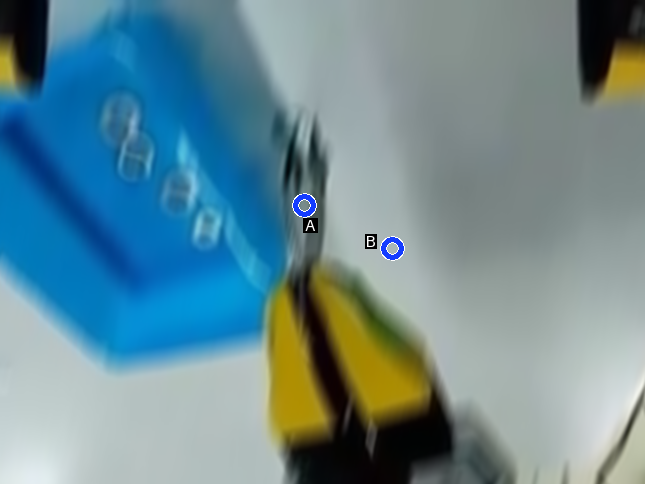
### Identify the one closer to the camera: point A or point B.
point A

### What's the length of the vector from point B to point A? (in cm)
roughly 12.8 centimetres

